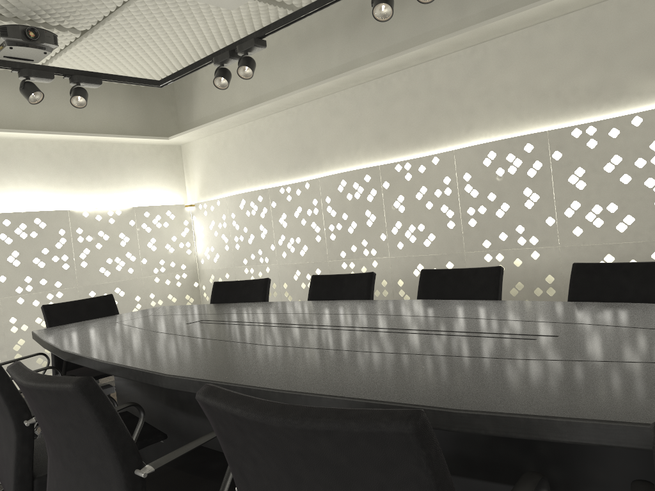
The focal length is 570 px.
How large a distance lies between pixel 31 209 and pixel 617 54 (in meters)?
4.36

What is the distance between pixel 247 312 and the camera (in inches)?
103

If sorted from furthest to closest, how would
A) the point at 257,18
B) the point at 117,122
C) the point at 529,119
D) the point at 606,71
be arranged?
the point at 117,122 → the point at 257,18 → the point at 529,119 → the point at 606,71

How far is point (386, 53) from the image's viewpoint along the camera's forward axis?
12.9ft

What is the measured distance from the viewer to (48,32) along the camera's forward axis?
3.40 meters

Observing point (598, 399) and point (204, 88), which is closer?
point (598, 399)

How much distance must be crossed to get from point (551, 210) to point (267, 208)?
2422mm

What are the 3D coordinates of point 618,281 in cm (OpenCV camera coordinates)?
(107, 13, 208)

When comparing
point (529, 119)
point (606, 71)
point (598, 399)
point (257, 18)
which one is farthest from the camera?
point (257, 18)

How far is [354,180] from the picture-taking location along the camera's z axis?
413 cm

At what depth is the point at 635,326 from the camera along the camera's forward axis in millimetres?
1451

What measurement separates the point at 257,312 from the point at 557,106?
2031 mm

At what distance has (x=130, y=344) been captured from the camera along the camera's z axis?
6.81 ft

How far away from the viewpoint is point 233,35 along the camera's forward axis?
13.6ft

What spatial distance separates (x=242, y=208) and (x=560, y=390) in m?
4.37

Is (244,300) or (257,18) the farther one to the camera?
(257,18)

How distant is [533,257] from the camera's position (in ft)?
10.8

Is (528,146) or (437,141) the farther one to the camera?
(437,141)

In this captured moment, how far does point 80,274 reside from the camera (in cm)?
479

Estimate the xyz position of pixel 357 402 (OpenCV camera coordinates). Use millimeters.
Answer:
(58, 305, 1101)

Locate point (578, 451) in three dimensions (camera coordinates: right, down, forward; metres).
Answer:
(0.51, 0.42, 1.16)

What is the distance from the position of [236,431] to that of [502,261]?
2.83 metres

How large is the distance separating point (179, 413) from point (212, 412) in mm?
1285
